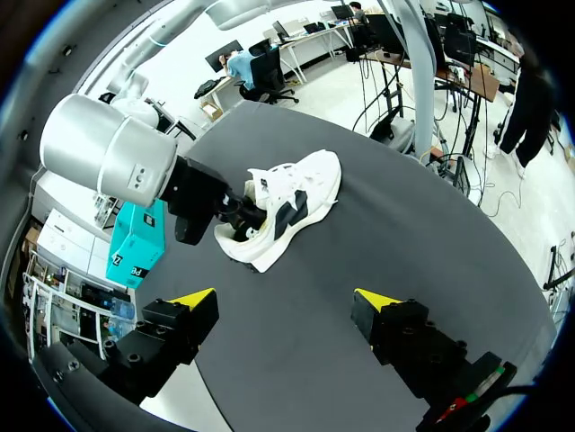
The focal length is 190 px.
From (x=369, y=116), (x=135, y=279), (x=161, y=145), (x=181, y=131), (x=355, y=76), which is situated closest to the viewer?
(x=161, y=145)

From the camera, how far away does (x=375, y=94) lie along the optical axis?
167.0 cm

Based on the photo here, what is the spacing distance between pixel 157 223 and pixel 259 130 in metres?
0.54

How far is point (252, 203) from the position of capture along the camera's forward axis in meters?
0.31

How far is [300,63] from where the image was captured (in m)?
2.80

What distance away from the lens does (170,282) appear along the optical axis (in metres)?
0.49

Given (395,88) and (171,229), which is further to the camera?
(395,88)

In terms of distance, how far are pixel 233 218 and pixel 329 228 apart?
185 millimetres

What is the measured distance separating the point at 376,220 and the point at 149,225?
726 millimetres

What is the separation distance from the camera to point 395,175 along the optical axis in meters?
0.33

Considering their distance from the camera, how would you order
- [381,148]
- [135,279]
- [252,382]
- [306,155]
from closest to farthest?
1. [252,382]
2. [381,148]
3. [306,155]
4. [135,279]

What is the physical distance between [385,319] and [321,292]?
0.818ft

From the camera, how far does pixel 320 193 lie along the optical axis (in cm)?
34.3

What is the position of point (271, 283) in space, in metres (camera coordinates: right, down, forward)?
(-0.026, 0.120, 0.346)

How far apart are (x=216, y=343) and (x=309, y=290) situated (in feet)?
0.79

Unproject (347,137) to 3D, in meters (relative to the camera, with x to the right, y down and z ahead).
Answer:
(0.159, -0.215, 0.438)

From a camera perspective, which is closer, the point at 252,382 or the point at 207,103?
the point at 252,382

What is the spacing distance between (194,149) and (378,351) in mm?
1093

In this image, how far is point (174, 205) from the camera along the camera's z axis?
204 mm

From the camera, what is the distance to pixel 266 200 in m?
0.31

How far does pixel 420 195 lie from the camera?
11.33 inches

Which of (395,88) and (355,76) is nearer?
(395,88)

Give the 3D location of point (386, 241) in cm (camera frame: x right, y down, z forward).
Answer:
(17.0, 3.5, 28.6)
